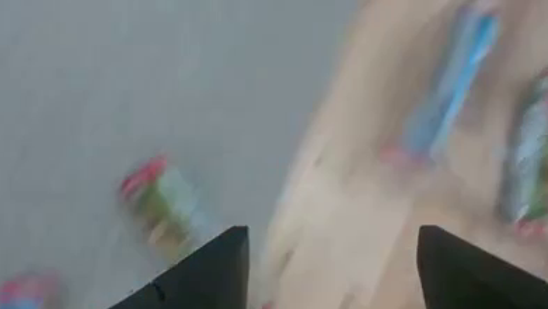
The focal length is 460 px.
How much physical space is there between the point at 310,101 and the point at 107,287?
0.628 ft

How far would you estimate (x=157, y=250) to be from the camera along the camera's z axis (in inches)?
12.30

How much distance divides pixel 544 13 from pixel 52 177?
1.335 ft

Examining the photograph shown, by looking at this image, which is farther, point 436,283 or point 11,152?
point 11,152

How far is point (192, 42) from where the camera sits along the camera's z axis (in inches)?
12.97

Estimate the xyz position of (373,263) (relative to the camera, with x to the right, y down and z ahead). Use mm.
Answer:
(75, 82, 338)

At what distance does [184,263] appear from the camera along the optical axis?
85mm

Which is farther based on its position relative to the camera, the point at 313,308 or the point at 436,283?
the point at 313,308

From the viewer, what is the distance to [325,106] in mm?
342

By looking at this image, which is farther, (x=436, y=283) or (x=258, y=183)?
(x=258, y=183)

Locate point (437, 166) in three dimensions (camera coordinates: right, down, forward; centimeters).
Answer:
(12.8, 0.9, 34.9)

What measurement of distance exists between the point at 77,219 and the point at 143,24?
0.141 meters

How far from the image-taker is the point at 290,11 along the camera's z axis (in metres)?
0.344

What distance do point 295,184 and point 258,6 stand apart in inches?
5.29

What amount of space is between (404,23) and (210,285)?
0.331 metres

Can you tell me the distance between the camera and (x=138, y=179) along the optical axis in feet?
1.030

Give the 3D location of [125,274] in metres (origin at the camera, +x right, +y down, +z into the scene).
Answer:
(-0.100, 0.081, 0.308)

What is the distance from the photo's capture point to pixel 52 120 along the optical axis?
30.9 centimetres

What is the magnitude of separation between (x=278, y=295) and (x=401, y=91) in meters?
0.181

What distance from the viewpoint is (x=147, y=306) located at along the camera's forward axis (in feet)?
0.221

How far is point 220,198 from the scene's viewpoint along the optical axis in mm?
323
